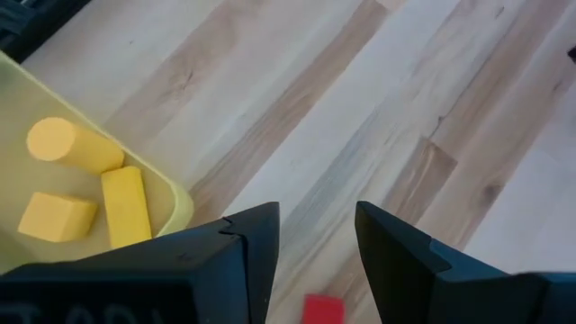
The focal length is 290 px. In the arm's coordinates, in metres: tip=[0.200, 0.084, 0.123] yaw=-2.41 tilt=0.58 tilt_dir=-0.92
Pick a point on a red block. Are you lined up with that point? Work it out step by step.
Red block: at (322, 306)
Where the gripper would land: (294, 224)
Offset right in the picture ≈ 0.022 m
Offset up in the picture ≈ -0.063 m
Picture right, in the arm's axes = (cos(yaw), sin(yaw)) = (cos(-2.41), sin(-2.41)) = (-0.744, -0.668)
Picture up, in the arm's axes = (-sin(yaw), cos(yaw)) = (0.668, -0.744)
Move = offset right × picture right + offset up × picture up = 0.022 × (-0.744, -0.668) + (-0.063) × (0.668, -0.744) = (-0.058, 0.032) m
Goal = tip + move = (0.200, 0.084) + (-0.058, 0.032) = (0.142, 0.116) m
Length of the move = √((-0.058)² + 0.032²) = 0.066 m
Lined up (within 0.02 m)? 0.066 ≥ 0.02, so no
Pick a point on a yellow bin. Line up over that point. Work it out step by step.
Yellow bin: at (31, 103)
Where the gripper would land: (294, 224)
Offset right in the picture ≈ -0.230 m
Offset up in the picture ≈ 0.103 m
Picture right, in the arm's axes = (cos(yaw), sin(yaw)) = (cos(-2.41), sin(-2.41)) = (-0.744, -0.668)
Picture up, in the arm's axes = (-sin(yaw), cos(yaw)) = (0.668, -0.744)
Move = offset right × picture right + offset up × picture up = -0.230 × (-0.744, -0.668) + 0.103 × (0.668, -0.744) = (0.240, 0.077) m
Goal = tip + move = (0.200, 0.084) + (0.240, 0.077) = (0.440, 0.161) m
Length of the move = √(0.240² + 0.077²) = 0.252 m
Already lined up (within 0.02 m)? 0.252 ≥ 0.02, so no
